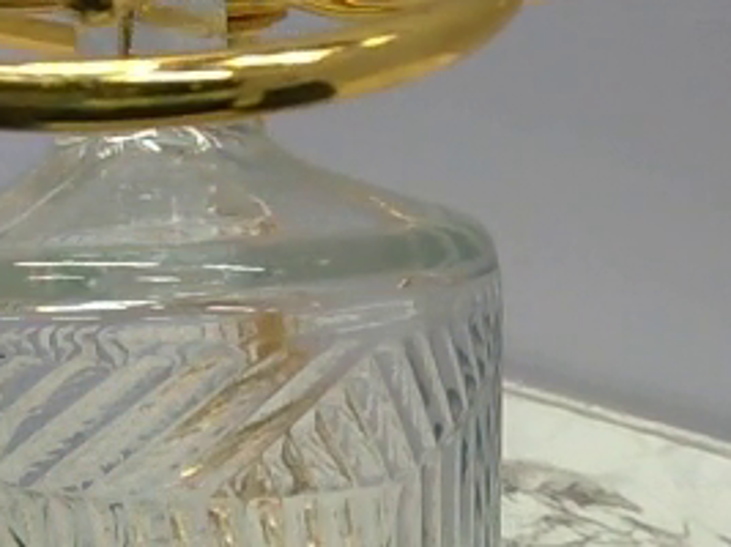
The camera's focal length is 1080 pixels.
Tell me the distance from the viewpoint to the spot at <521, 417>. 64.7 cm
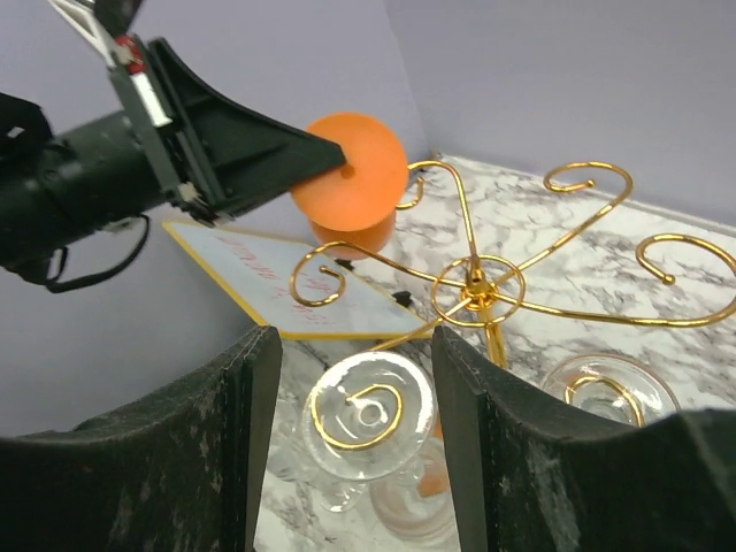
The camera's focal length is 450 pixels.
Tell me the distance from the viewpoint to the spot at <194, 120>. 25.4 cm
